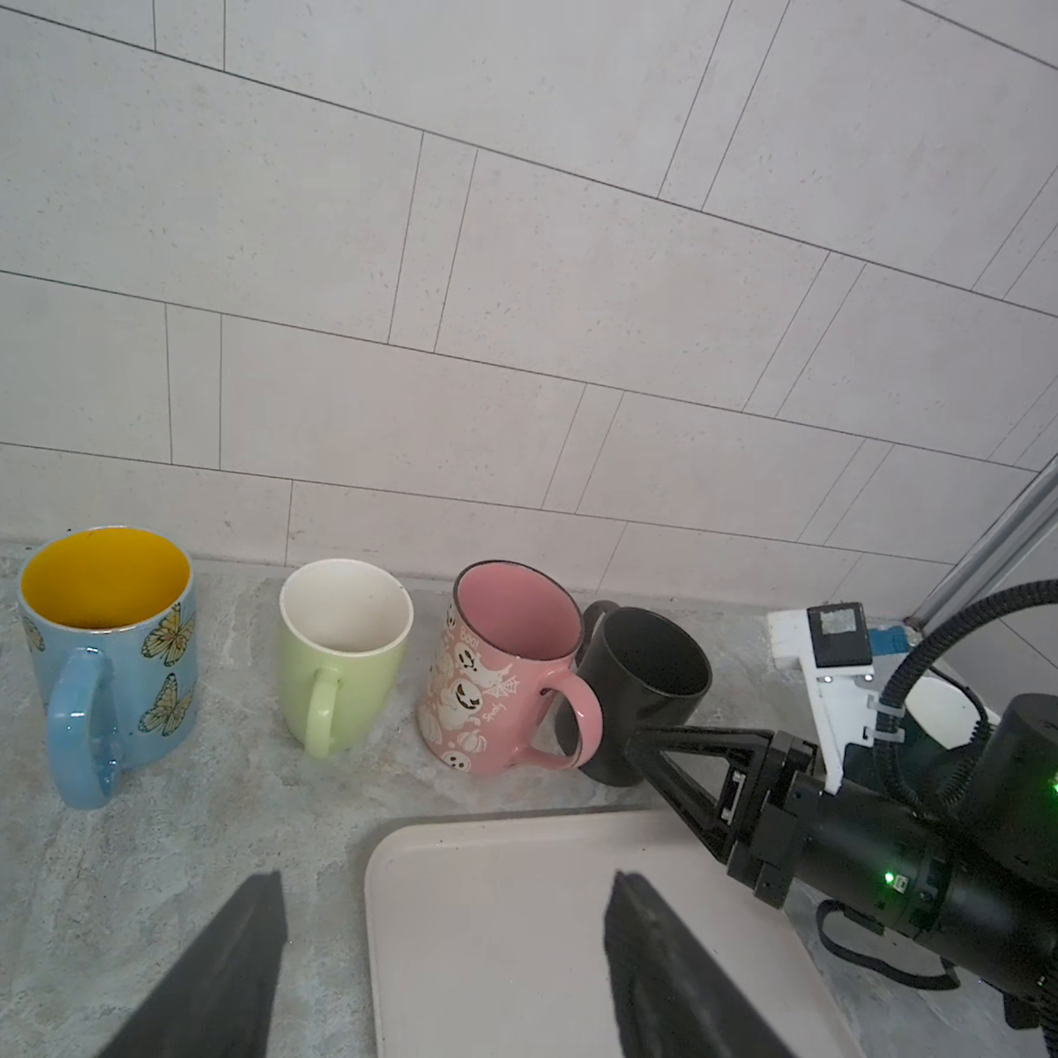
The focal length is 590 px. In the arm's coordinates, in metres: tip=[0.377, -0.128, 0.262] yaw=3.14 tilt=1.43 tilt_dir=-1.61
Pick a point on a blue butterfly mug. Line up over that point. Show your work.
Blue butterfly mug: at (110, 582)
Spot straight below the gripper: below the picture
Offset right in the picture ~ -0.164 m
Offset up in the picture ~ 0.244 m
Picture right, in the arm's axes = (cos(yaw), sin(yaw)) = (cos(3.14), sin(3.14)) = (-1.000, 0.002)
Picture up, in the arm's axes = (-sin(yaw), cos(yaw)) = (-0.002, -1.000)
Move = offset right * picture right + offset up * picture up = -0.164 * (-1.000, 0.002) + 0.244 * (-0.002, -1.000) = (0.164, -0.244) m
Target = tip + move = (0.377, -0.128) + (0.164, -0.244) = (0.541, -0.372) m
Length of the move = sqrt(0.164**2 + (-0.244)**2) = 0.294 m
Lined up to begin with (within 0.02 m)? 0.294 >= 0.02, so no
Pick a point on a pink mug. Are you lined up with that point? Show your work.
Pink mug: at (515, 622)
Spot straight below the gripper: below the picture
Offset right in the picture ~ 0.097 m
Offset up in the picture ~ 0.274 m
Picture right, in the arm's axes = (cos(yaw), sin(yaw)) = (cos(3.14), sin(3.14)) = (-1.000, 0.002)
Picture up, in the arm's axes = (-sin(yaw), cos(yaw)) = (-0.002, -1.000)
Move = offset right * picture right + offset up * picture up = 0.097 * (-1.000, 0.002) + 0.274 * (-0.002, -1.000) = (-0.098, -0.274) m
Target = tip + move = (0.377, -0.128) + (-0.098, -0.274) = (0.279, -0.402) m
Length of the move = sqrt((-0.098)**2 + (-0.274)**2) = 0.291 m
Lined up (within 0.02 m)? 0.291 >= 0.02, so no
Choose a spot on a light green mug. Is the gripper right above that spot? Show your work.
Light green mug: at (345, 607)
Spot straight below the gripper: below the picture
Offset right in the picture ~ -0.023 m
Offset up in the picture ~ 0.267 m
Picture right, in the arm's axes = (cos(yaw), sin(yaw)) = (cos(3.14), sin(3.14)) = (-1.000, 0.002)
Picture up, in the arm's axes = (-sin(yaw), cos(yaw)) = (-0.002, -1.000)
Move = offset right * picture right + offset up * picture up = -0.023 * (-1.000, 0.002) + 0.267 * (-0.002, -1.000) = (0.022, -0.267) m
Target = tip + move = (0.377, -0.128) + (0.022, -0.267) = (0.399, -0.395) m
Length of the move = sqrt(0.022**2 + (-0.267)**2) = 0.268 m
Lined up (within 0.02 m)? 0.268 >= 0.02, so no
